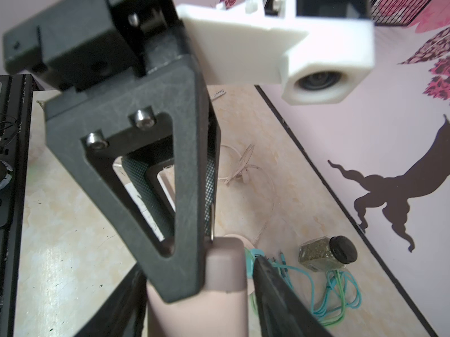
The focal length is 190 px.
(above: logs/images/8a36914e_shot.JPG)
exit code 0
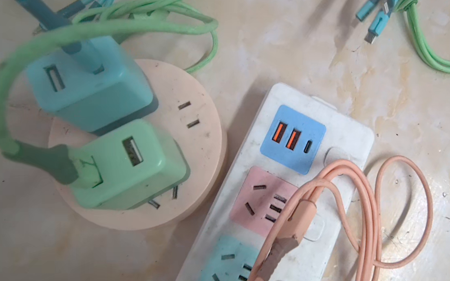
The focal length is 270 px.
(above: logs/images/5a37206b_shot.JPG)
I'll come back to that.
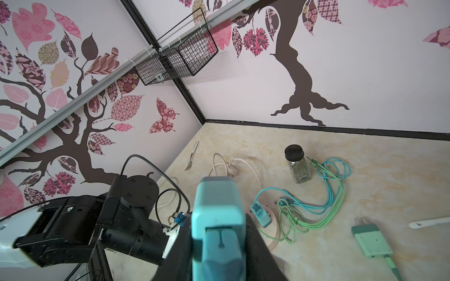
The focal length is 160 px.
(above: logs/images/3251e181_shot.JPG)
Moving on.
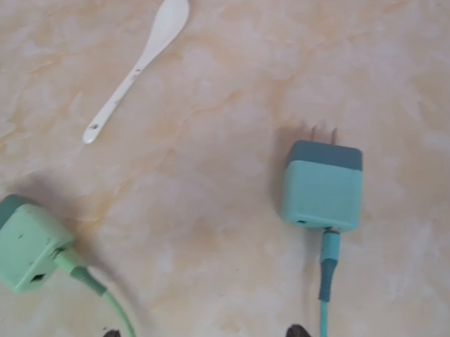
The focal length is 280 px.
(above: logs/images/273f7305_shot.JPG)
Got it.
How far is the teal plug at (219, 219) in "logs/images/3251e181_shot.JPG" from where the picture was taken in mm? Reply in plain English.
Somewhere near 71 millimeters.
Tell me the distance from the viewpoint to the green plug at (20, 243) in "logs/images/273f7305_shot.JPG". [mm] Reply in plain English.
Depth: 159 millimeters.
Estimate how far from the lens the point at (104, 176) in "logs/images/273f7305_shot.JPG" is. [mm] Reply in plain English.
198 millimeters or so.
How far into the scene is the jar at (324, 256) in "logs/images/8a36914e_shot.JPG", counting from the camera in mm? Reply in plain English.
About 386 millimeters from the camera.
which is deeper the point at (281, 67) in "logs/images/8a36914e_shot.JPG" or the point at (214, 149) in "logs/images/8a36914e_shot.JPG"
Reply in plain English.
The point at (214, 149) in "logs/images/8a36914e_shot.JPG" is the farther one.
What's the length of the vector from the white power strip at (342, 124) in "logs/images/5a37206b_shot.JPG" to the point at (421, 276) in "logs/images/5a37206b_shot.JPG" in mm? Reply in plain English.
121 millimeters
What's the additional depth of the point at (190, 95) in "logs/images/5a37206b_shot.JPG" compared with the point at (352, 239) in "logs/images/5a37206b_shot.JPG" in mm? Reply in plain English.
The point at (190, 95) in "logs/images/5a37206b_shot.JPG" is farther by 29 millimeters.
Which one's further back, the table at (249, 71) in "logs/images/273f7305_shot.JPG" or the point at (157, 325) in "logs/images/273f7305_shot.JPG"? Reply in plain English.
My answer is the table at (249, 71) in "logs/images/273f7305_shot.JPG".
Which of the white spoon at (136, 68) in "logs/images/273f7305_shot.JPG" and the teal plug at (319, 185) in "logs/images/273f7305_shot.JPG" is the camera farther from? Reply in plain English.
The white spoon is further.
